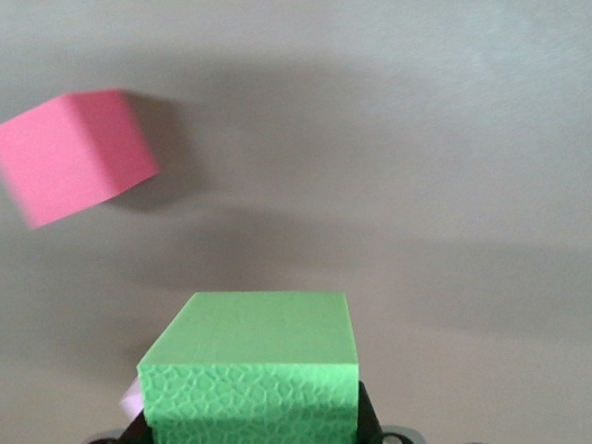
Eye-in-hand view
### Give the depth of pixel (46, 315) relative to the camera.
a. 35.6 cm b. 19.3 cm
a

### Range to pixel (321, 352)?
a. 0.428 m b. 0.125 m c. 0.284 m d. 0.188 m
b

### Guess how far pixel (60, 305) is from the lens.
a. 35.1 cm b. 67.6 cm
a

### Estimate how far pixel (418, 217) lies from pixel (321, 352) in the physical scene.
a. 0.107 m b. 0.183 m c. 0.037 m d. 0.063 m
b

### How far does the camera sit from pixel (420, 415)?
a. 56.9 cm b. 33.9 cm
b

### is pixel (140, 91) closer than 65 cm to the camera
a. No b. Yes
b

